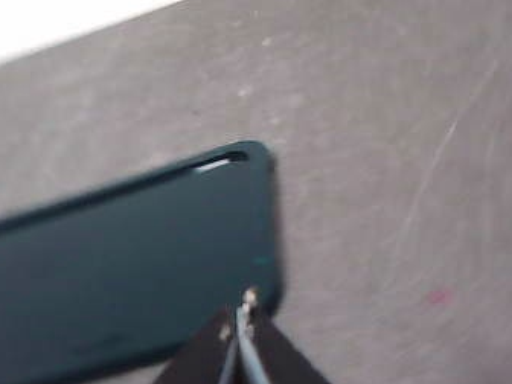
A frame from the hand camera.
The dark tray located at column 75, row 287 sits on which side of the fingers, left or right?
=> Looks like left.
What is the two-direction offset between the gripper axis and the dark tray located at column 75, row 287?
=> Move 3.5 inches left and 4.3 inches down.
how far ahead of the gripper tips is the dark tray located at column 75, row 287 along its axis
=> I'd say 8.8 inches.
